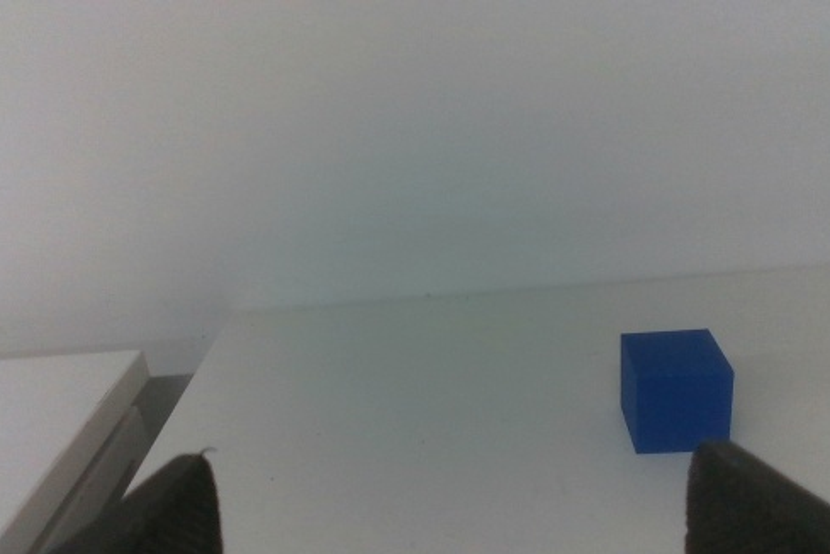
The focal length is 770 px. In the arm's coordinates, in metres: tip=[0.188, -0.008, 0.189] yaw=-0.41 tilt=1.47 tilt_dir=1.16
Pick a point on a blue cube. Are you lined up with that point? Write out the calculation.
Blue cube: at (674, 364)
Where the gripper would land if it went straight down: below the image
Error right in the image: about 0.119 m
Error up in the image: about 0.256 m
Image right, in the arm's axes = (cos(yaw), sin(yaw)) = (cos(-0.41), sin(-0.41)) = (0.917, -0.399)
Image up, in the arm's axes = (-sin(yaw), cos(yaw)) = (0.399, 0.917)
Move = error right * image right + error up * image up = 0.119 * (0.917, -0.399) + 0.256 * (0.399, 0.917) = (0.211, 0.187) m
Target = tip + move = (0.188, -0.008) + (0.211, 0.187) = (0.399, 0.179) m
Length of the move = sqrt(0.211^2 + 0.187^2) = 0.282 m
Lined up (within 0.02 m)? 0.282 >= 0.02, so no
